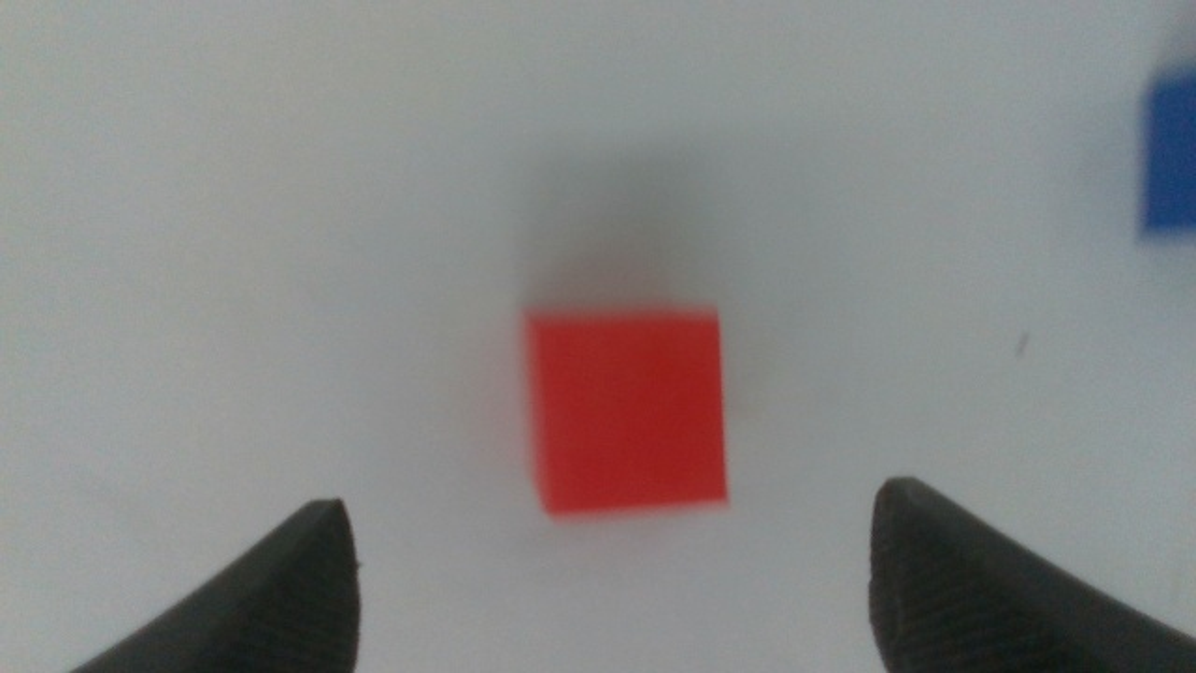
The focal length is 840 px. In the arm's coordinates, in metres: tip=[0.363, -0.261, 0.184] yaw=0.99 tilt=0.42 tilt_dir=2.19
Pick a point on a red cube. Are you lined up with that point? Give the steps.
Red cube: pixel (625, 365)
Going straight down, the gripper lands at: (561, 459)
Error right in the image ≈ 0.017 m
Error up in the image ≈ 0.023 m
Image right, in the arm's axes = (cos(yaw), sin(yaw)) = (cos(0.99), sin(0.99)) = (0.549, 0.836)
Image up, in the arm's axes = (-sin(yaw), cos(yaw)) = (-0.836, 0.549)
Move = error right * image right + error up * image up = 0.017 * (0.549, 0.836) + 0.023 * (-0.836, 0.549) = (-0.010, 0.027) m
New position = tip + move = (0.363, -0.261) + (-0.010, 0.027) = (0.353, -0.234) m
Distance to move = sqrt((-0.010)^2 + 0.027^2) = 0.029 m
Lined up (within 0.02 m)? 0.029 >= 0.02, so no
